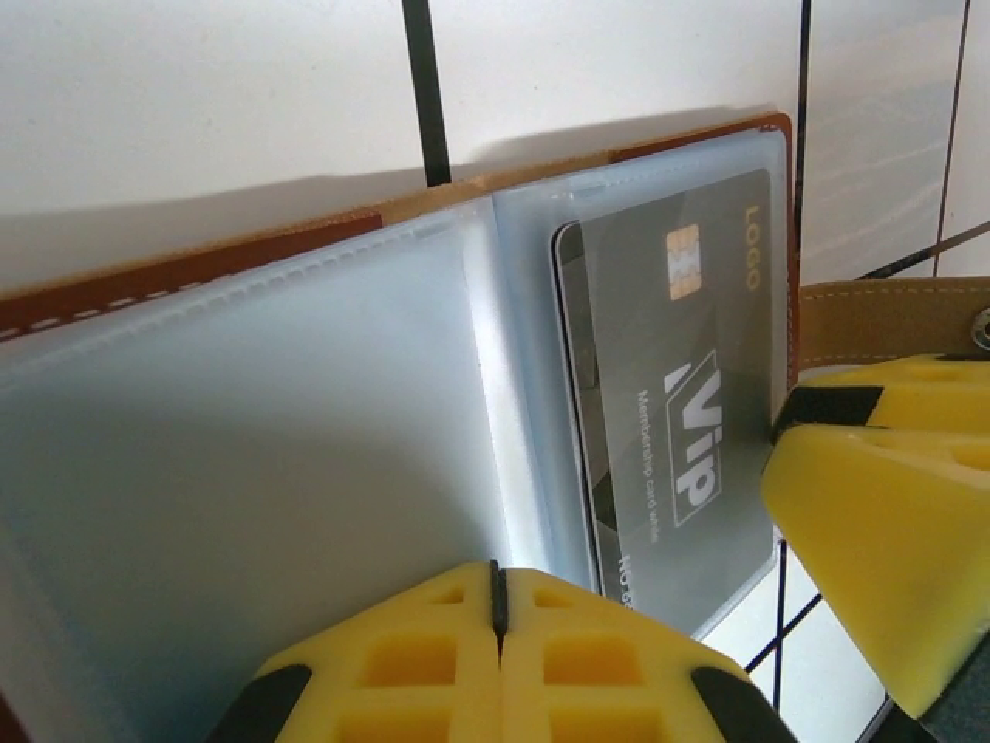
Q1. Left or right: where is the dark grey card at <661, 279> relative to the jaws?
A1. Right

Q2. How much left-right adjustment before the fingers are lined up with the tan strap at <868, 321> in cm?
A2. Right 8.9 centimetres

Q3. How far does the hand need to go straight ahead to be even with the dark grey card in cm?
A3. Approximately 2.3 centimetres

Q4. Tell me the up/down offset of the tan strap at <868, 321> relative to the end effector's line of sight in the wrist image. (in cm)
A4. Up 1.9 centimetres

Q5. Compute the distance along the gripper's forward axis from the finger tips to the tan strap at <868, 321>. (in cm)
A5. Approximately 6.8 centimetres

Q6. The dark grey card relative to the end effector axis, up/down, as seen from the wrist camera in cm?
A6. Up 4.3 centimetres

